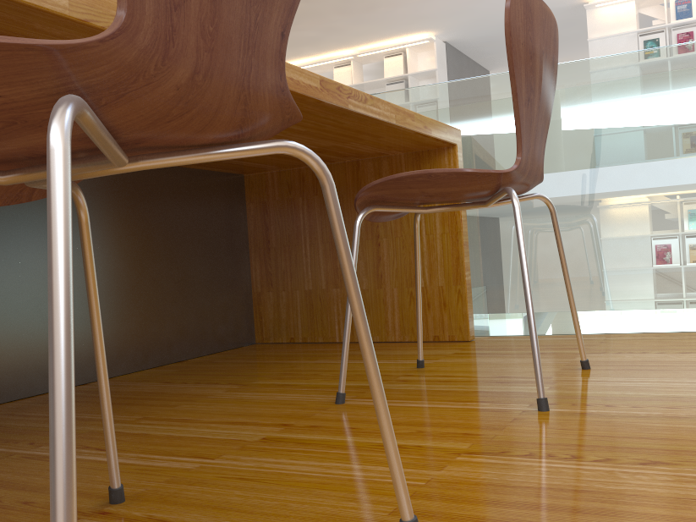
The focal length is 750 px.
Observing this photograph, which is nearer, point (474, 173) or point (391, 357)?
point (474, 173)

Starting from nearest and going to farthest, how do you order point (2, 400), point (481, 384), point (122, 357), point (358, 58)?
point (481, 384), point (2, 400), point (122, 357), point (358, 58)

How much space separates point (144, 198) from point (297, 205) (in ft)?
1.74

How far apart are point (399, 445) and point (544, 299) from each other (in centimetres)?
126

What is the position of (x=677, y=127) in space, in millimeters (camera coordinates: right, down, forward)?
(877, -355, 2035)

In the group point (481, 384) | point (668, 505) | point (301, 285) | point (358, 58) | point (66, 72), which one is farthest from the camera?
point (358, 58)

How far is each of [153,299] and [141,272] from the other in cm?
9

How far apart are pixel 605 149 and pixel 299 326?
1045 mm

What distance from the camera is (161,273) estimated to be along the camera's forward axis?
2059 mm

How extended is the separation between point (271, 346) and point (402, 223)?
0.57m

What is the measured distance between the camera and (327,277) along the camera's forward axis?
2.33 metres

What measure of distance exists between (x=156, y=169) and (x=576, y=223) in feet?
3.88

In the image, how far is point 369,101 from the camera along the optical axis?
161cm

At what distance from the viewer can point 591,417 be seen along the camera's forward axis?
1.12m

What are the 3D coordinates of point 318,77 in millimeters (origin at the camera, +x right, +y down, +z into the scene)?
(-56, -343, 1404)

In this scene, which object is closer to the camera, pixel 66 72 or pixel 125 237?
pixel 66 72

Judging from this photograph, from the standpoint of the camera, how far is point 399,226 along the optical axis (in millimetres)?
2219

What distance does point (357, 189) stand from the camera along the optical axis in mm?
2276

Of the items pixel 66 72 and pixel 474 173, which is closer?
pixel 66 72

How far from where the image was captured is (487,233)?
2.23 meters

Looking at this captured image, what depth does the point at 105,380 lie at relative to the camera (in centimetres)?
81

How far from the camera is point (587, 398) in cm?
126

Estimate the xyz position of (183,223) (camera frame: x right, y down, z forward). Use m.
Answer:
(-0.48, -0.11, 2.16)
